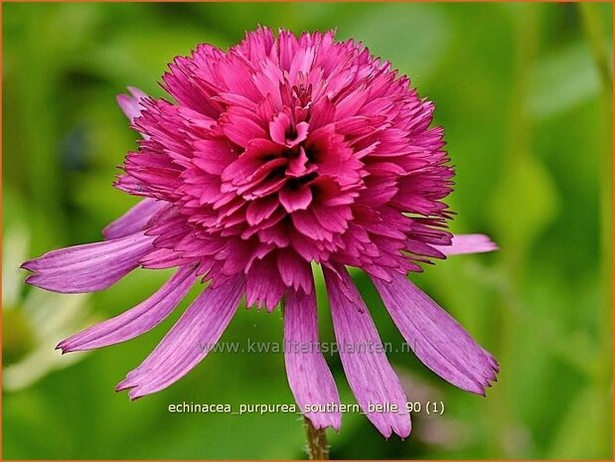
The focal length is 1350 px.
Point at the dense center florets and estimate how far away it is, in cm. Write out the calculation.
Position in the image: (291, 163)
Edges: (130, 154), (452, 175)
Size in the image = √((452 - 130)² + (175 - 154)²) = 323 px
True size ≈ 5.3 cm
Distance from the camera = focal length × true size / size in the image = 1350 × 5.3 / 323 = 22.2 cm
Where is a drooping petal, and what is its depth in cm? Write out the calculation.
Position in the image: (365, 356)
Edges: (327, 268), (402, 437)
Size in the image = √((402 - 327)² + (437 - 268)²) = 185 px
True size ≈ 3.0 cm
Distance from the camera = focal length × true size / size in the image = 1350 × 3.0 / 185 = 21.9 cm
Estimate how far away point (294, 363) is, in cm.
21.3
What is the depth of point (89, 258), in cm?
22.7
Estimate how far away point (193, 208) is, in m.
0.216
